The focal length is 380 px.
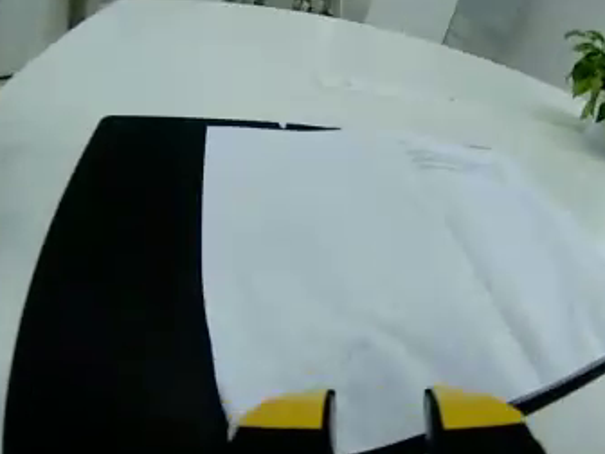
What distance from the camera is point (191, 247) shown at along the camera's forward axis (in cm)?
23.2

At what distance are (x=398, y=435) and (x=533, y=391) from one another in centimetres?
9.2

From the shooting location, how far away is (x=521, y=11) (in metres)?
2.448

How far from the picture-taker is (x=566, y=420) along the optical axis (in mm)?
173

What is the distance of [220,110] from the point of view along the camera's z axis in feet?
1.240

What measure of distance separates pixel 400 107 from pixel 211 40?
33.8cm

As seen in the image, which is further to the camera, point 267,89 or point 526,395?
point 267,89

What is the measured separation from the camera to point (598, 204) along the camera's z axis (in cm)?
42.6

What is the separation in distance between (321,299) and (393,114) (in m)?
0.332

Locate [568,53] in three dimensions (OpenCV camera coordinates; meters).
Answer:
(1.913, -1.320, 2.090)

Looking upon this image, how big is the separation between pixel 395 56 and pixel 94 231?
72.3 cm

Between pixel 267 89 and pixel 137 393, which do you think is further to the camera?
pixel 267 89

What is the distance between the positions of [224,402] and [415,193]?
9.04 inches

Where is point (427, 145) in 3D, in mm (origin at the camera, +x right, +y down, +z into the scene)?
(133, -89, 386)

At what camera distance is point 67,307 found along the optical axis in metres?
0.179

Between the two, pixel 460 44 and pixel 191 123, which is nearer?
pixel 191 123

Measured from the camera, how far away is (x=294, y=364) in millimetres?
183

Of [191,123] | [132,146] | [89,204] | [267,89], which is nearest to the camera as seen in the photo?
[89,204]

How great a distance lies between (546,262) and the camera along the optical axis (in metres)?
0.274

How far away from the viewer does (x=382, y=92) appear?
0.527m

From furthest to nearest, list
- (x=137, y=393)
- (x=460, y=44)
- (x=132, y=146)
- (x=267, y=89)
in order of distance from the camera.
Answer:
1. (x=460, y=44)
2. (x=267, y=89)
3. (x=132, y=146)
4. (x=137, y=393)

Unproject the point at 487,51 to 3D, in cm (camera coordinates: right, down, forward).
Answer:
(161.3, -161.6, 287.9)

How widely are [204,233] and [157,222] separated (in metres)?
0.034
